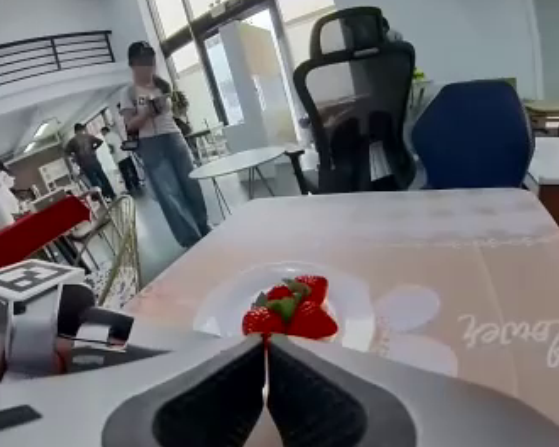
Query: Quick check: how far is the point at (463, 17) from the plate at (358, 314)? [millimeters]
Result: 3644
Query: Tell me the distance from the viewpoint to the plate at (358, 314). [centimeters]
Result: 27.6
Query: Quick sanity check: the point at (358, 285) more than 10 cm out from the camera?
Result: yes
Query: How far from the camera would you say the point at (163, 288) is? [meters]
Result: 0.401
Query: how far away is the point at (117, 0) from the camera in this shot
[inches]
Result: 144.6
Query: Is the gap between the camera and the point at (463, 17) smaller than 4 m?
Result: yes
